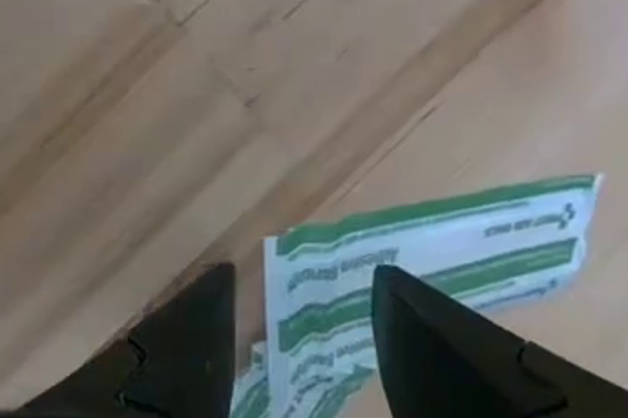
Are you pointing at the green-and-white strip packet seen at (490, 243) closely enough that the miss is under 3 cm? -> no
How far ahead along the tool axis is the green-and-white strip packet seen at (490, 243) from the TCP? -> approximately 0.8 in
